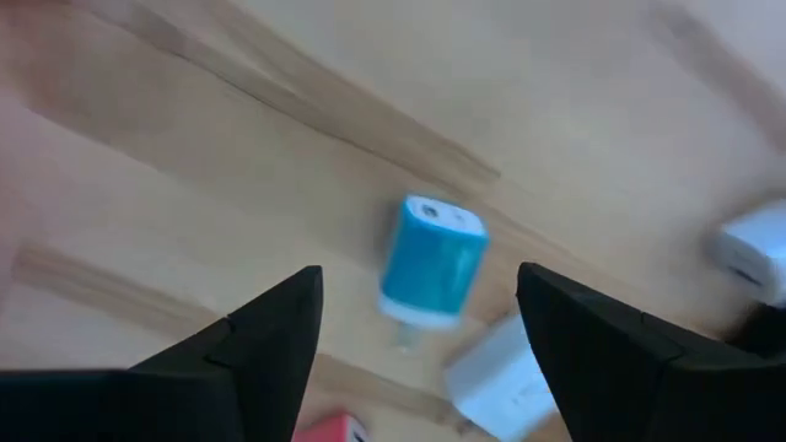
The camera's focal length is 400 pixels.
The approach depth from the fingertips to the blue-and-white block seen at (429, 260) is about 1.0 inches.
